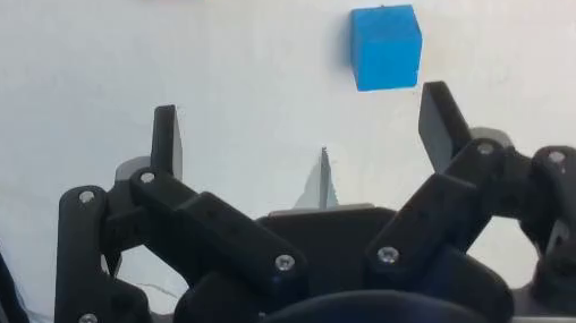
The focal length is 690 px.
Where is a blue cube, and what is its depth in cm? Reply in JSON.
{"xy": [384, 47], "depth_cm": 55.1}
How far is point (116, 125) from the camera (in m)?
0.682
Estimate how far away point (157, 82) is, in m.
0.642
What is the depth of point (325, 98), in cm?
65.1
